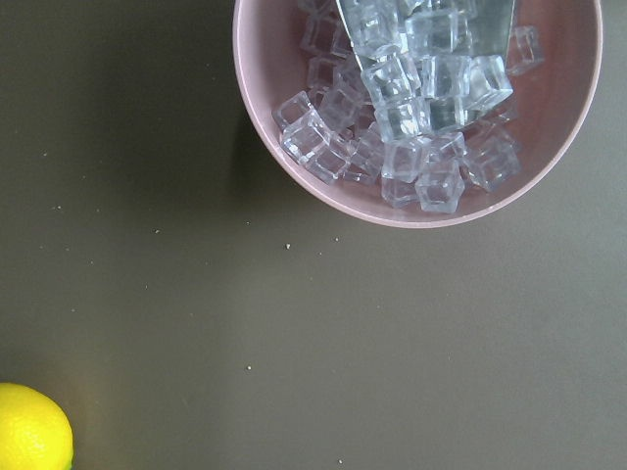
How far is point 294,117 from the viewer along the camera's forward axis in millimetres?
276

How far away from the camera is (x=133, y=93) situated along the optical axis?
33.1 centimetres

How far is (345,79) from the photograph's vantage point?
0.286 m

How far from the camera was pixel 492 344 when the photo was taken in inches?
14.15

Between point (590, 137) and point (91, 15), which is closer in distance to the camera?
point (91, 15)

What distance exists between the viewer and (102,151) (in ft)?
1.095

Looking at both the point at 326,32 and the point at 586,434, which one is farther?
the point at 586,434

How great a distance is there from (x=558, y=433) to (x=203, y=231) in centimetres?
32.9

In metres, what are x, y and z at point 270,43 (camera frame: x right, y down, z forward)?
(-0.027, -0.117, 0.279)

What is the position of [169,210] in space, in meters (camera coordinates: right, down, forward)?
(-0.109, -0.018, 0.340)

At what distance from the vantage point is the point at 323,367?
0.356 metres

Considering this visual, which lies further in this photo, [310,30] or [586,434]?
[586,434]

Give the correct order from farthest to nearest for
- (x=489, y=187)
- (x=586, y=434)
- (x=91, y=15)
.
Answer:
(x=586, y=434)
(x=91, y=15)
(x=489, y=187)

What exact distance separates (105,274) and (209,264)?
0.078 m

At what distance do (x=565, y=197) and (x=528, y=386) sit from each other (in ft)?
0.503

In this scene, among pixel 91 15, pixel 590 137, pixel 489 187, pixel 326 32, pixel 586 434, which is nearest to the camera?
pixel 489 187

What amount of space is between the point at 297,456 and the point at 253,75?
289 mm

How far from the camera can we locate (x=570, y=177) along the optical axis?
35.0 centimetres

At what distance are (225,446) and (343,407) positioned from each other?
0.321ft

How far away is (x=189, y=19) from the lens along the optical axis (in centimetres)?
32.8

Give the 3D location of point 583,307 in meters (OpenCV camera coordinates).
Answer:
(0.214, 0.059, 0.359)

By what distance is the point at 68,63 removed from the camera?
327mm

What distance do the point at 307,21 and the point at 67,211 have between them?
22.2cm
